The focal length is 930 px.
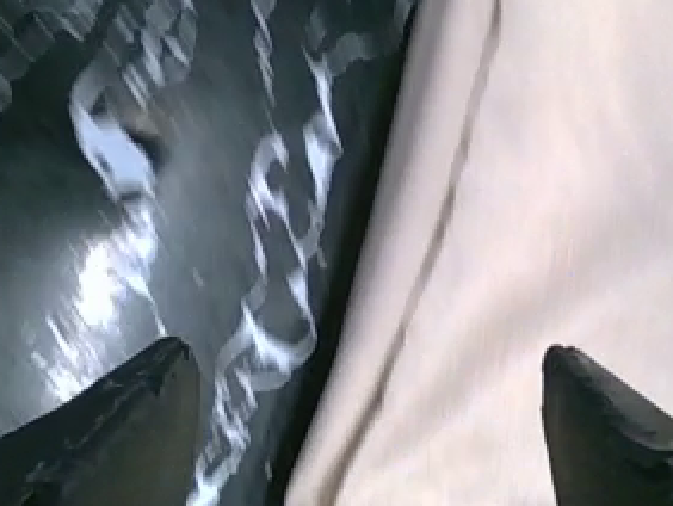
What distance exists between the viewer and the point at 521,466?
0.342m

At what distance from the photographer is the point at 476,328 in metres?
0.321

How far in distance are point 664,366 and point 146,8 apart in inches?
9.31

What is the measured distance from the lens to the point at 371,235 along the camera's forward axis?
0.983 feet

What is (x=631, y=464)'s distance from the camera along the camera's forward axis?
10.1cm

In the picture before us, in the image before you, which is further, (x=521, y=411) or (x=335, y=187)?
(x=521, y=411)

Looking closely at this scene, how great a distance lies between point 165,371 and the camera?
0.424 ft

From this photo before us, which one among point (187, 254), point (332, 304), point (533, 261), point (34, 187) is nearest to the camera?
point (34, 187)

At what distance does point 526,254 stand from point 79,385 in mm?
153

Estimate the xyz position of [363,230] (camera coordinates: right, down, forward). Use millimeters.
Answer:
(9, -7, 302)

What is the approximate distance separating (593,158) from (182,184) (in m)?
0.145

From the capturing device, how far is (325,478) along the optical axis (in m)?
0.305

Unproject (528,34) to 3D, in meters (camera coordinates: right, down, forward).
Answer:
(0.064, -0.073, 0.307)

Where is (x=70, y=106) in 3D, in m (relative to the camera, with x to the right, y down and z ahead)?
(-0.073, -0.040, 0.259)

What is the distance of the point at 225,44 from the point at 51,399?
115mm

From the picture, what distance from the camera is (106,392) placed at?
119 mm

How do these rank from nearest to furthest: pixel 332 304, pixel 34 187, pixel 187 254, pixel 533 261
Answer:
pixel 34 187
pixel 187 254
pixel 332 304
pixel 533 261

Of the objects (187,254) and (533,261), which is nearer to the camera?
(187,254)

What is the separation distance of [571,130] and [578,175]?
0.053 ft

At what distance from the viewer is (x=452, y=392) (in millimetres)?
322

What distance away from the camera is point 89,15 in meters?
0.255

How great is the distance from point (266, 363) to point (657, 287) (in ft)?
0.511

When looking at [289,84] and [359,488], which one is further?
[359,488]
